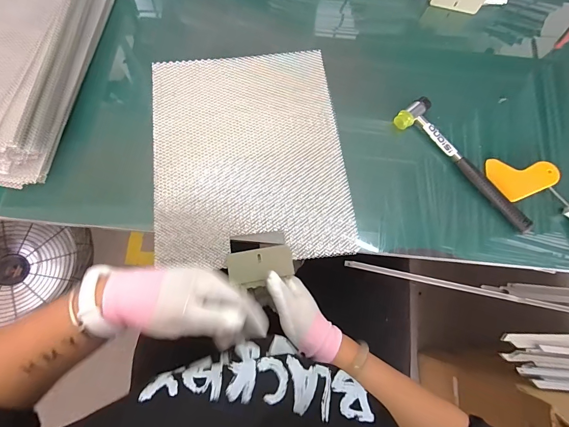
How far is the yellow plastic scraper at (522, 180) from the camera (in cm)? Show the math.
Endpoints: (484, 173), (561, 176)
Real size ≈ 11.4 cm
Apparent size = √((561 - 484)² + (176 - 173)²) = 77 px
Focal length ≈ 320 px
Depth = focal length · real size / apparent size = 320 · 11.4 / 77 = 47.4 cm
